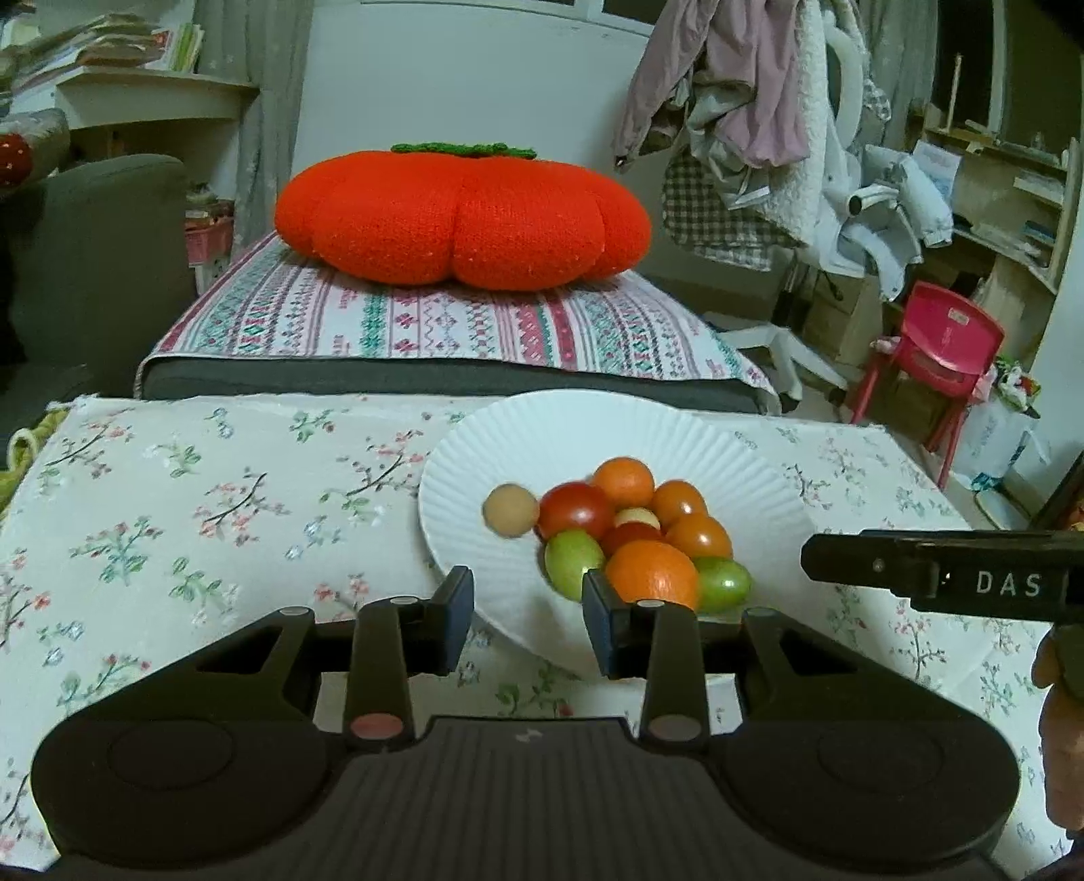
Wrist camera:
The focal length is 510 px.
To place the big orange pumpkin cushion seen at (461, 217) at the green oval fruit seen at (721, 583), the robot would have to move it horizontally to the right in the image.
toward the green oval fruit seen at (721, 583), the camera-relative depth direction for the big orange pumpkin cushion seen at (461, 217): closer
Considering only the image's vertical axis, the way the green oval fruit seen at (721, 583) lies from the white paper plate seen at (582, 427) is down.
